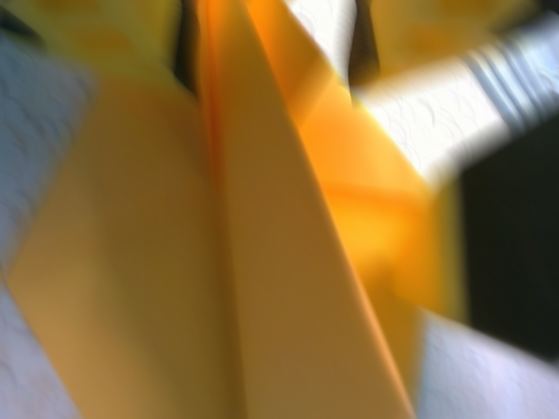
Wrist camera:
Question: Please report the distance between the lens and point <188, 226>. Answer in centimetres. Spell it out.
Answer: Nine centimetres

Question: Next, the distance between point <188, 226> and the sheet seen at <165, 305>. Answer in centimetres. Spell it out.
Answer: Two centimetres

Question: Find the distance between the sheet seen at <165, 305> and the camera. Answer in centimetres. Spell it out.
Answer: Nine centimetres

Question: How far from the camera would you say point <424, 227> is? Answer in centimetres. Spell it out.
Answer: Eight centimetres

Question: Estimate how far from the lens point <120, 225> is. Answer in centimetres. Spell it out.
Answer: Eight centimetres

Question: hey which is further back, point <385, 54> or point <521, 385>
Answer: Point <521, 385>

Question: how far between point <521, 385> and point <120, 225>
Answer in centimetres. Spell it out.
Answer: Twenty-one centimetres

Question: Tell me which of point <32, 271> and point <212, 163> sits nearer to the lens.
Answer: Point <32, 271>

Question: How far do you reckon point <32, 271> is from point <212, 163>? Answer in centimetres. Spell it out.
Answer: Five centimetres

